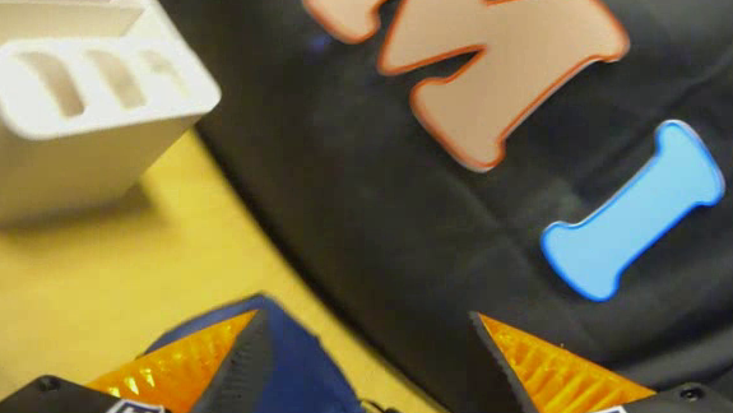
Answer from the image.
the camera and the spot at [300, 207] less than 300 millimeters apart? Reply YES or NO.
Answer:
NO.
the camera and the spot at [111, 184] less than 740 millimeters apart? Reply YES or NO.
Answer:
YES.
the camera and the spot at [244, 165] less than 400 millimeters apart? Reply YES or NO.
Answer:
NO.
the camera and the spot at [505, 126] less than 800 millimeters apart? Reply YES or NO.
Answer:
YES.
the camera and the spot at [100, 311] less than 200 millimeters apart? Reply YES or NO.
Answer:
NO.
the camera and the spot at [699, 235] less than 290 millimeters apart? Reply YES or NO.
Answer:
NO.
